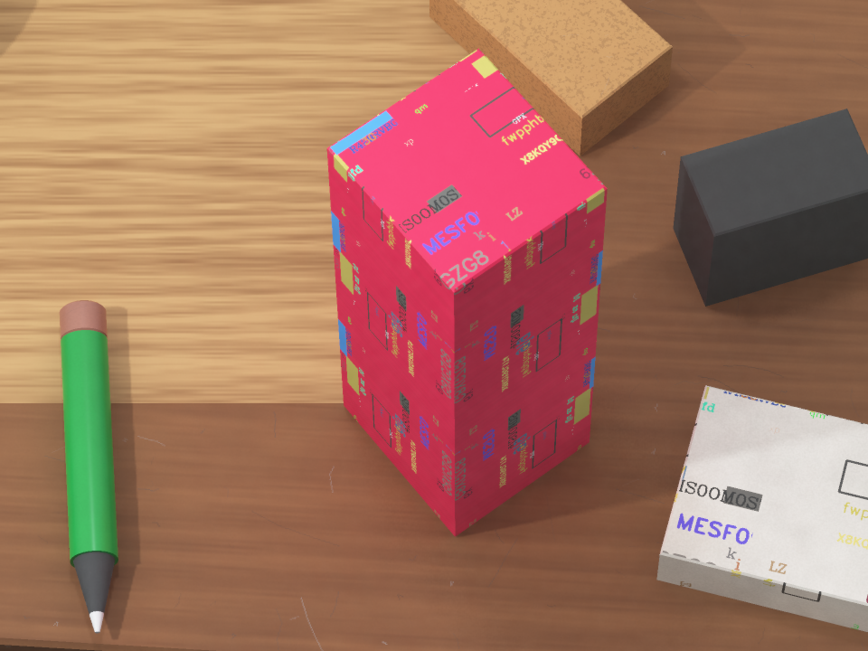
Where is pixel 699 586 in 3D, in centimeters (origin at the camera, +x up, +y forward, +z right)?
(-10.0, 137.5, 10.1)

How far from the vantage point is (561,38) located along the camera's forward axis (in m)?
1.460

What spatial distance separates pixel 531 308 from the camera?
1269 mm

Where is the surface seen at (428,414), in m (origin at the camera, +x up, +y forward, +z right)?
(-0.033, 1.325, -0.002)

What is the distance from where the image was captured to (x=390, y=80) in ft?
4.880

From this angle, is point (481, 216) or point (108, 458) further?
point (108, 458)

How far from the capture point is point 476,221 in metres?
1.227

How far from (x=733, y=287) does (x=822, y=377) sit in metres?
0.050

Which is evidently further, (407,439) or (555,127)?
(555,127)

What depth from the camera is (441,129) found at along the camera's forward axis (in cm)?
124.4

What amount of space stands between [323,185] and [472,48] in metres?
0.087

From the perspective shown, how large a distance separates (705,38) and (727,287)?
0.125 m

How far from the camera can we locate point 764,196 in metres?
1.393

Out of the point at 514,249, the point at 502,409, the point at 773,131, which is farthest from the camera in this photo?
the point at 773,131

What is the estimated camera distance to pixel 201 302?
1.439m

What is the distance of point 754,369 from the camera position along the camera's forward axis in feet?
4.671

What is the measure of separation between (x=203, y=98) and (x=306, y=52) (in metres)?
0.047
